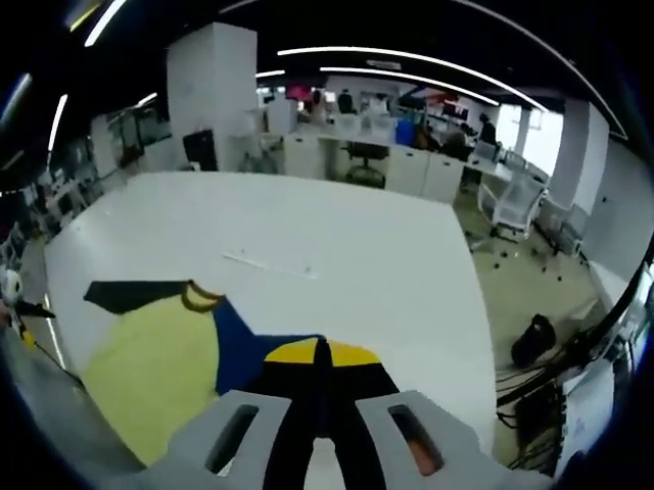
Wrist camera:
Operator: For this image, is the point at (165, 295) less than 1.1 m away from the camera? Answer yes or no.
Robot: Yes.
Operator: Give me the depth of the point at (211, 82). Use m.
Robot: That's 1.93 m.
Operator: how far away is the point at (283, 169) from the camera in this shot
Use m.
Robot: Close to 2.75 m.
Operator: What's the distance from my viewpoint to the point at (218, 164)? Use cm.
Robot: That's 263 cm.
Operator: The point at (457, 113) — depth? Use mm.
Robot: The point at (457, 113) sits about 3480 mm away.
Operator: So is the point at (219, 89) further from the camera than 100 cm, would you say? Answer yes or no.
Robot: Yes.
